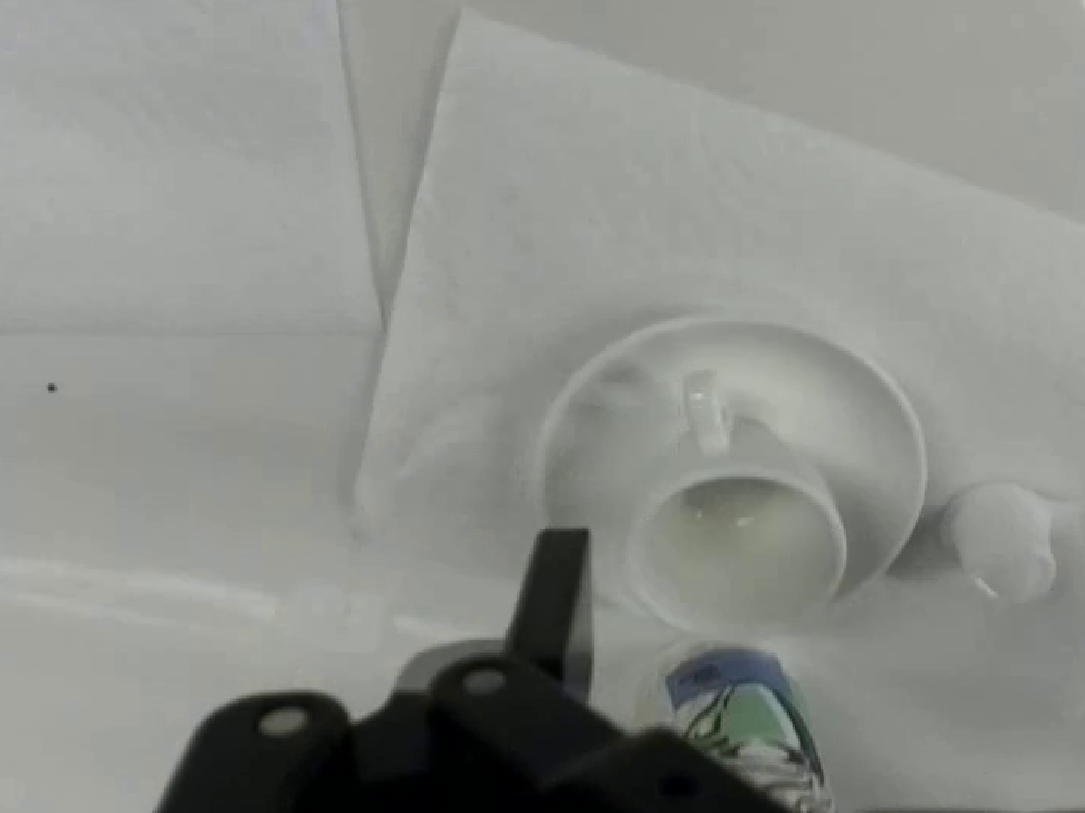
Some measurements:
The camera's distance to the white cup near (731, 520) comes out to thirty-seven centimetres.
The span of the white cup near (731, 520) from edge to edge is seven centimetres.
